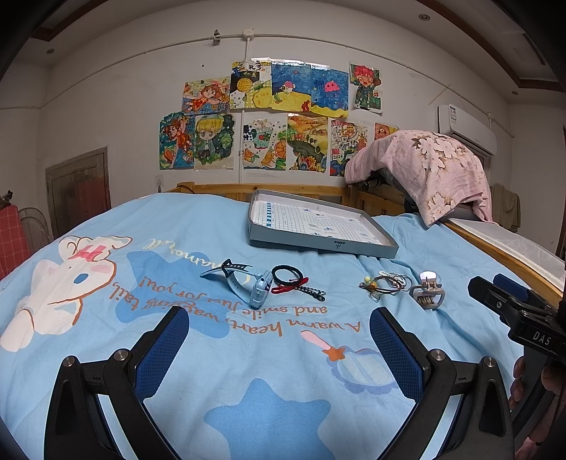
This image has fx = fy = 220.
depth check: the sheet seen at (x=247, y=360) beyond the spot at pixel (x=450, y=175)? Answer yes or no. No.
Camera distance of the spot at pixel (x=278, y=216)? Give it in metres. 0.525m.
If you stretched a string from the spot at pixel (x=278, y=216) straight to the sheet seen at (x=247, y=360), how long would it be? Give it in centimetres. 38.5cm.
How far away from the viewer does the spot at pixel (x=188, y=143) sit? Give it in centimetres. 114.2cm.
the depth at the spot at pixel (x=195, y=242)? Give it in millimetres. 380mm.
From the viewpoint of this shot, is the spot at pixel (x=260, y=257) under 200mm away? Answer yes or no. No.
